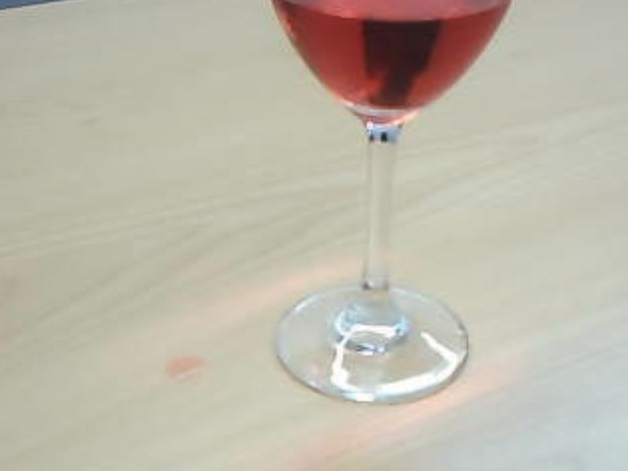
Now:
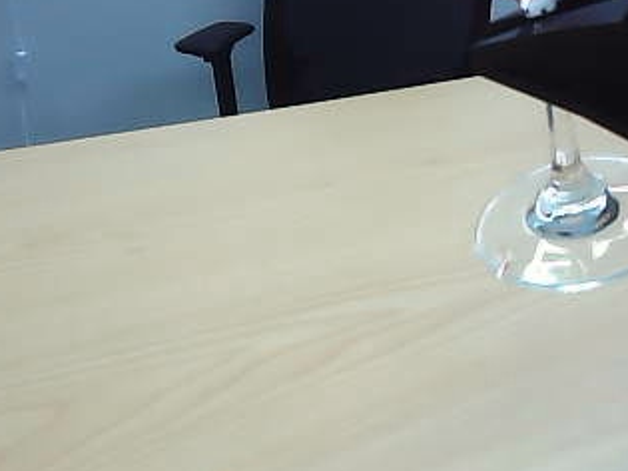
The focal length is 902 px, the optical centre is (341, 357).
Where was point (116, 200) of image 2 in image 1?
[69, 70]
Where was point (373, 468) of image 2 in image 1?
[344, 346]
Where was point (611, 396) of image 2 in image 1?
[593, 270]
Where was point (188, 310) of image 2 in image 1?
[147, 185]
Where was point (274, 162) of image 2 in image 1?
[239, 30]
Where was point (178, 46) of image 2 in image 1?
out of view
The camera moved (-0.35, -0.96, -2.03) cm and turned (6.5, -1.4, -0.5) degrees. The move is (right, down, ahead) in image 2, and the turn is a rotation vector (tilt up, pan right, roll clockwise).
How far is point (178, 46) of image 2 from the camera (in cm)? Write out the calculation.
Match in image 1: out of view, so can't triangulate
Depth by eye ≈ 167.0 cm
